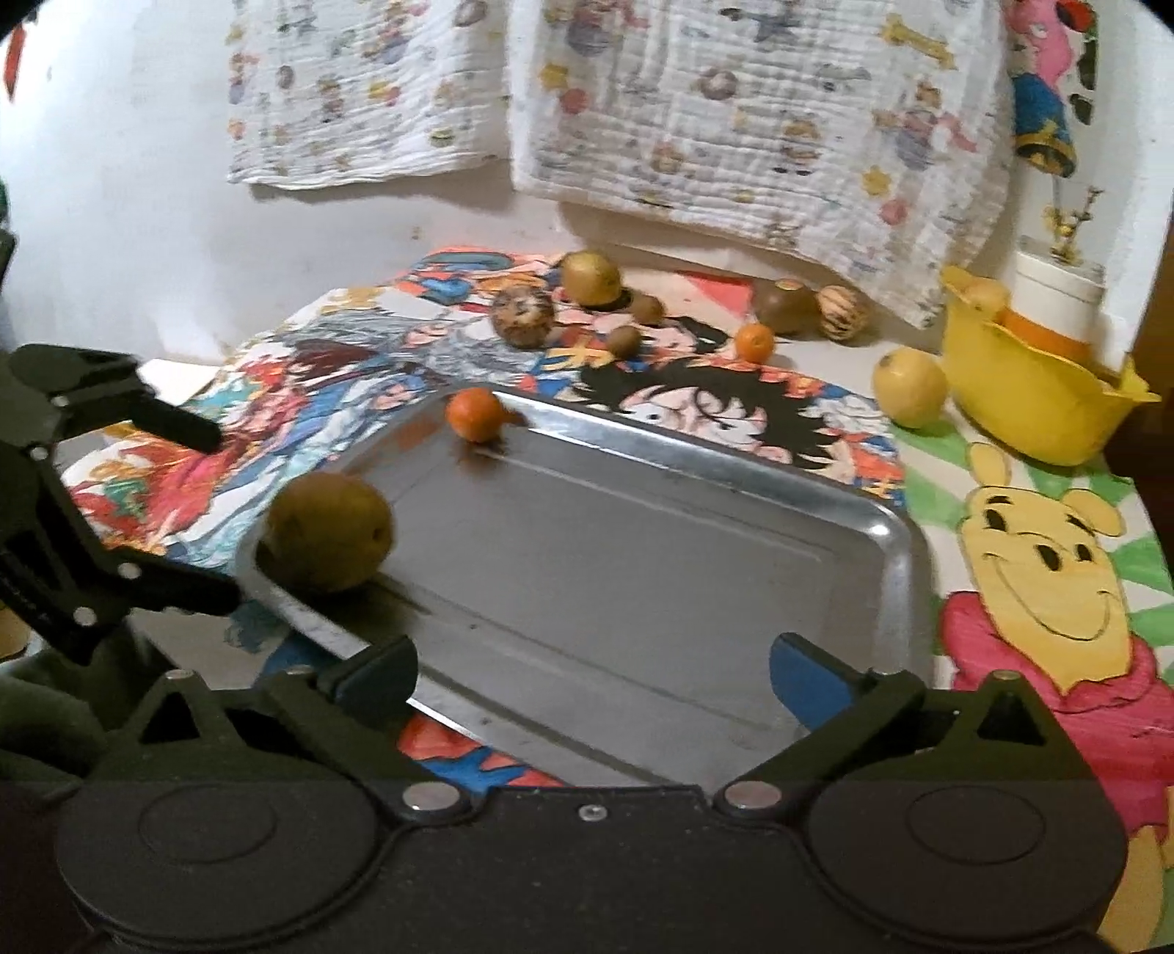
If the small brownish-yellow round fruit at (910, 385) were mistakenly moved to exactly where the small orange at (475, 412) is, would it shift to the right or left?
left
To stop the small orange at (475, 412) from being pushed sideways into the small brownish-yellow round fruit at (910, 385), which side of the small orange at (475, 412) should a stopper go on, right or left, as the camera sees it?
right
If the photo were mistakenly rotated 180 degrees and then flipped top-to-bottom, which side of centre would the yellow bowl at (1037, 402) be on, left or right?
left
